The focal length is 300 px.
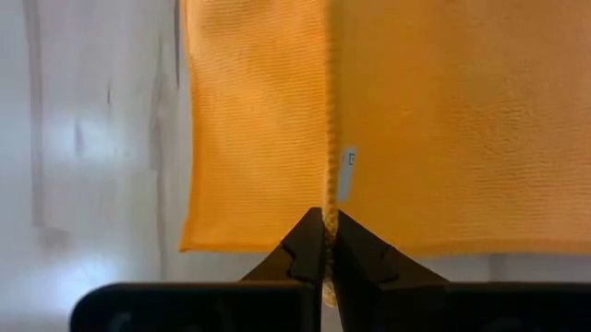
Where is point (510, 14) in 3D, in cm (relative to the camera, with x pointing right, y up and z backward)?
(9.5, 6.9, -13.2)

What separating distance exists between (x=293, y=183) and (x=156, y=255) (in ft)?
0.355

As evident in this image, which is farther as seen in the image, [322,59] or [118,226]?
[118,226]

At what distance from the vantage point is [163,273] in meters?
0.193

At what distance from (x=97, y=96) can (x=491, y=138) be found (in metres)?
0.239

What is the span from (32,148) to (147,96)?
0.364 feet

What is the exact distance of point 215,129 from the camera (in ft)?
0.562

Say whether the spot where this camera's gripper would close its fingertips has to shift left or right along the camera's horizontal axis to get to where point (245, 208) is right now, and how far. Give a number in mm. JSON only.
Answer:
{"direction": "left", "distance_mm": 40}

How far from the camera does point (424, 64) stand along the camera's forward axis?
0.141 meters

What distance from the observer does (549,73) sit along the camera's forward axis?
0.129 meters

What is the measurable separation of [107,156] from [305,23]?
0.157 m

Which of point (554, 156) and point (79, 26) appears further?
point (79, 26)

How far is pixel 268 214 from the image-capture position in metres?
0.164

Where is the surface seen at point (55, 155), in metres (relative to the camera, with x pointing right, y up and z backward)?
(-0.177, 0.010, -0.216)

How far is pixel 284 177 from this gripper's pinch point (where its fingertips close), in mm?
56

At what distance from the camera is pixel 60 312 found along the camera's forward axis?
220 mm

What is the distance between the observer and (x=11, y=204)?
23.0 centimetres

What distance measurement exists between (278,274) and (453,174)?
0.113 meters

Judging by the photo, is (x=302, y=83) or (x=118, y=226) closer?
(x=302, y=83)

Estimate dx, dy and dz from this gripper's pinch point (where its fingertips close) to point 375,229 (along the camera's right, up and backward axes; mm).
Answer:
(28, -11, -38)

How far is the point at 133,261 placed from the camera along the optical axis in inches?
7.86

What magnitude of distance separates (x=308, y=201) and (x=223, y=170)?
53 mm

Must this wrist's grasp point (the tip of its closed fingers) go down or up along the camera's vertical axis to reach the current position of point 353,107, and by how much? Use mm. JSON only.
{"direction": "up", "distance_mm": 49}

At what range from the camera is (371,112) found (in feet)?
0.478

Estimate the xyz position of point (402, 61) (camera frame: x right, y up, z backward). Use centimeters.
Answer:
(5.0, 5.2, -14.3)
